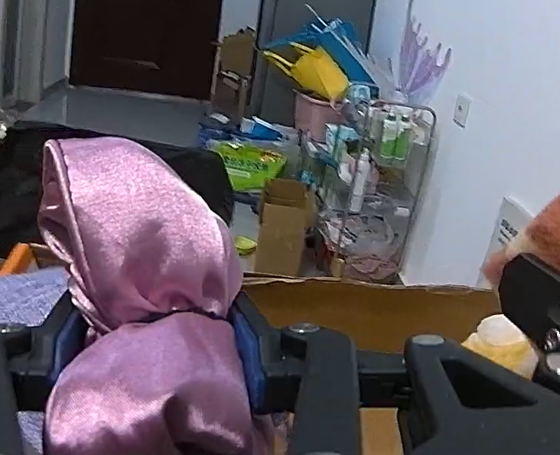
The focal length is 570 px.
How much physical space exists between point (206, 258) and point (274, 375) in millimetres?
39

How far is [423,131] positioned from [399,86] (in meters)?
0.420

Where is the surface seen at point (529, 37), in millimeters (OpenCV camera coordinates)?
(649, -447, 1295)

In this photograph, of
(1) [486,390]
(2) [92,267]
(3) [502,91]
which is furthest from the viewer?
(3) [502,91]

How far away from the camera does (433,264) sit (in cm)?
179.1

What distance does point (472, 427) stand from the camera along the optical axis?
0.074 metres

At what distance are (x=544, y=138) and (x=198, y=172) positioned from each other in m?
0.800

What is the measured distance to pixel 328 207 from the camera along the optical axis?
2133mm

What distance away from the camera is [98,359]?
0.329 feet

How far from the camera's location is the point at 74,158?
13.3 centimetres

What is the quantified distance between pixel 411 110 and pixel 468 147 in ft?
0.966

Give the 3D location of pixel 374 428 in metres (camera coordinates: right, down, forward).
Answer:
(0.056, 0.111, 0.303)

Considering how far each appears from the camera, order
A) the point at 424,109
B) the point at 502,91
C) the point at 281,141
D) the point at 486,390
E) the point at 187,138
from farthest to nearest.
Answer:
the point at 187,138 → the point at 281,141 → the point at 424,109 → the point at 502,91 → the point at 486,390

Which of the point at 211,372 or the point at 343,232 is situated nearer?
the point at 211,372

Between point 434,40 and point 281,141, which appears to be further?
point 281,141

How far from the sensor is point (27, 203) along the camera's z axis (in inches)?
41.11

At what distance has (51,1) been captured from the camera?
139.37 inches

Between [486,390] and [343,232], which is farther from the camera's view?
[343,232]

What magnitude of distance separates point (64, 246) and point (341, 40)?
2.293m

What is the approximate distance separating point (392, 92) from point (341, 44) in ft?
0.976

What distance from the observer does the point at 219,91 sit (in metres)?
4.275

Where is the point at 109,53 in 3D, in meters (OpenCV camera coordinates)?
(-1.345, -1.394, 4.304)

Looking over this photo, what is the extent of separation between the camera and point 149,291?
0.406 ft
